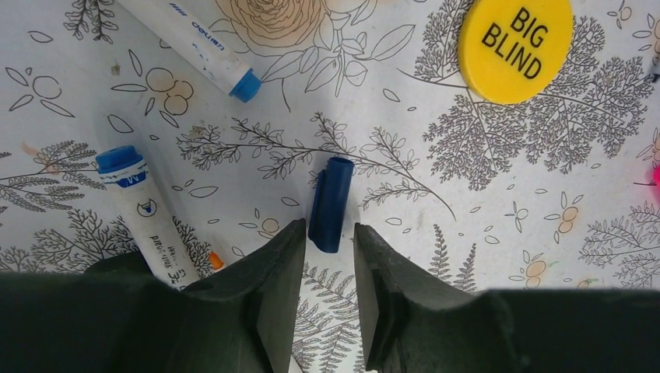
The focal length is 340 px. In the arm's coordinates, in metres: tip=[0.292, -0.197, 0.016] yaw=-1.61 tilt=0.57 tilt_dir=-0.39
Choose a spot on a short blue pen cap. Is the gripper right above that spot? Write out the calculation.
Short blue pen cap: pixel (333, 183)
Where the gripper would land: (326, 232)
Offset right in the picture: about 0.002 m
Offset up in the picture: about 0.024 m
Picture right, in the arm's axes = (cos(yaw), sin(yaw)) = (cos(-1.61), sin(-1.61)) = (-0.039, -0.999)
Picture up, in the arm's axes = (-sin(yaw), cos(yaw)) = (0.999, -0.039)
Move = offset right * picture right + offset up * picture up = 0.002 * (-0.039, -0.999) + 0.024 * (0.999, -0.039) = (0.024, -0.003) m
New position = tip + move = (0.292, -0.197) + (0.024, -0.003) = (0.316, -0.200) m
Length of the move = sqrt(0.024^2 + (-0.003)^2) = 0.024 m
Lined up (within 0.02 m)? 0.024 >= 0.02, so no
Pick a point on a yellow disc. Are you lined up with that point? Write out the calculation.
Yellow disc: pixel (516, 31)
Where the gripper would land: (326, 232)
Offset right in the picture: about 0.078 m
Offset up in the picture: about 0.084 m
Picture right, in the arm's axes = (cos(yaw), sin(yaw)) = (cos(-1.61), sin(-1.61)) = (-0.039, -0.999)
Picture up, in the arm's axes = (-sin(yaw), cos(yaw)) = (0.999, -0.039)
Move = offset right * picture right + offset up * picture up = 0.078 * (-0.039, -0.999) + 0.084 * (0.999, -0.039) = (0.081, -0.081) m
New position = tip + move = (0.292, -0.197) + (0.081, -0.081) = (0.373, -0.278) m
Length of the move = sqrt(0.081^2 + (-0.081)^2) = 0.115 m
Lined up (within 0.02 m)? 0.115 >= 0.02, so no
